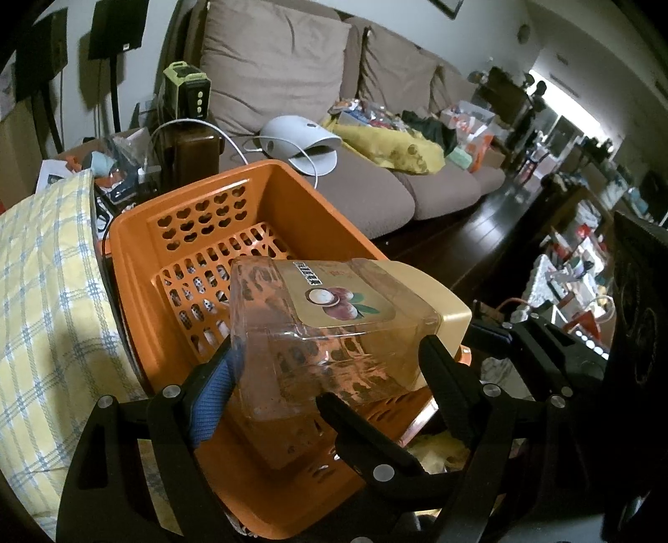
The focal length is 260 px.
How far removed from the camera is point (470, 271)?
50.19 inches

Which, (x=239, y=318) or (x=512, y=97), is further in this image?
(x=512, y=97)

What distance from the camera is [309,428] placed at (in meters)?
0.22

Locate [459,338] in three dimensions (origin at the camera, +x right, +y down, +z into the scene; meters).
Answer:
(0.073, 0.040, 0.130)

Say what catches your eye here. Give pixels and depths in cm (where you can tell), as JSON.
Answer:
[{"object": "orange basket", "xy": [138, 259], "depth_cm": 24.1}, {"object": "yellow checked cloth", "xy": [45, 293]}, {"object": "clear plastic jar", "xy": [334, 317]}]

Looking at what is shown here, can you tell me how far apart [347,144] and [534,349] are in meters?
0.81

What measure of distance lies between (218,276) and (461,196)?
1005 mm

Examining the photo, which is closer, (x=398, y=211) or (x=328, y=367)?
(x=328, y=367)

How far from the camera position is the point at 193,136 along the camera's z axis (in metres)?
0.29

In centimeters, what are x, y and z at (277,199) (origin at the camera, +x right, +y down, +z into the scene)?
(-7.5, -9.5, 34.1)

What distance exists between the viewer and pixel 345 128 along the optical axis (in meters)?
0.75

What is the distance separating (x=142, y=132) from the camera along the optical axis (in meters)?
0.48

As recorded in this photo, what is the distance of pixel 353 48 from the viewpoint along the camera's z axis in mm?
769

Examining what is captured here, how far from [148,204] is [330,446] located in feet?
1.05

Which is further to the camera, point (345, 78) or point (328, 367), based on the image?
point (345, 78)

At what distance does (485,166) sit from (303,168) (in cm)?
120.9

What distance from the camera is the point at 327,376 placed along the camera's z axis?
0.347 feet

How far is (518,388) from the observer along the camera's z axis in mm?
345
